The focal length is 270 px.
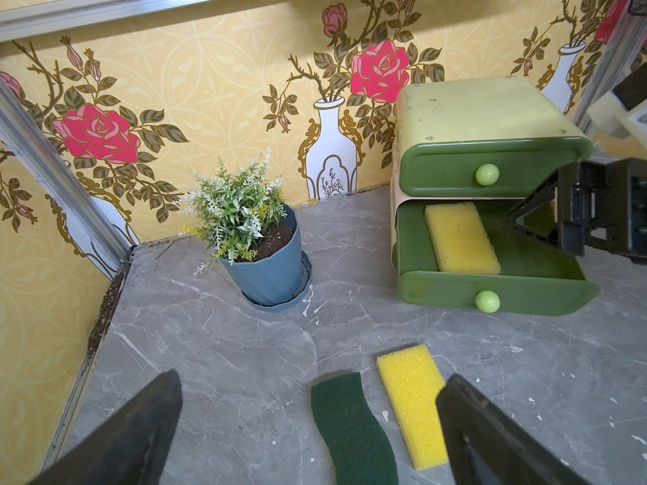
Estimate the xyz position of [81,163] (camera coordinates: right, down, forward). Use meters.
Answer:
(-0.466, -0.143, 0.484)

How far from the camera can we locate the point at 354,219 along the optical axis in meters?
0.601

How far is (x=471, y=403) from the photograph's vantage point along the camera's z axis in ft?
0.271

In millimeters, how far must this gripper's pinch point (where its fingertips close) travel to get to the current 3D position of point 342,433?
272

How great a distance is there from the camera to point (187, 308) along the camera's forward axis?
47.5cm

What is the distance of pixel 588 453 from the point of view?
1.014 feet

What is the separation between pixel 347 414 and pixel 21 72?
0.668 meters

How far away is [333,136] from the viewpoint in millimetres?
600

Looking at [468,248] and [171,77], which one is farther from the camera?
[171,77]

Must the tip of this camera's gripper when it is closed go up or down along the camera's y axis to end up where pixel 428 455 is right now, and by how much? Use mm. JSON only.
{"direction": "down", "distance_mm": 164}

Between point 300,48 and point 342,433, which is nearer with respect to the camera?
point 342,433

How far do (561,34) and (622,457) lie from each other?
0.714 metres

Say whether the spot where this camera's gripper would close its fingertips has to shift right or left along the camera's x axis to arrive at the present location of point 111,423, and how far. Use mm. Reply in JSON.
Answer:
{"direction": "left", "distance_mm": 47}

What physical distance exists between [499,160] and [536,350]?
24.6 cm

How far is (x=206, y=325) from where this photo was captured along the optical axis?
44.9 centimetres

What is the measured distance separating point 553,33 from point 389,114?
36.8cm

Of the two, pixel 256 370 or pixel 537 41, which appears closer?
pixel 256 370

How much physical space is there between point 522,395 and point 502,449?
1.191 feet

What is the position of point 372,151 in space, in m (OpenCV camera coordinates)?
(0.115, -0.204, 0.649)

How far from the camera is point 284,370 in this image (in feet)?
1.281

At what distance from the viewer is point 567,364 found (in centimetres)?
36.9

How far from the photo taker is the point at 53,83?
0.403m

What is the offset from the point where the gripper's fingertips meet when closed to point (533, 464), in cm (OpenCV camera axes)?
(5.2, -0.3, -3.3)

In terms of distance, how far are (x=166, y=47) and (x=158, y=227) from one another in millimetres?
353

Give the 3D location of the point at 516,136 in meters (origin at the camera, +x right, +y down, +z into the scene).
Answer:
(0.209, -0.109, 0.308)

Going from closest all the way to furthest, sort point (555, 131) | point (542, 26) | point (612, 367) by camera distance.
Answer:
point (555, 131), point (612, 367), point (542, 26)

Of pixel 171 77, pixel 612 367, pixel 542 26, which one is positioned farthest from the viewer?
pixel 542 26
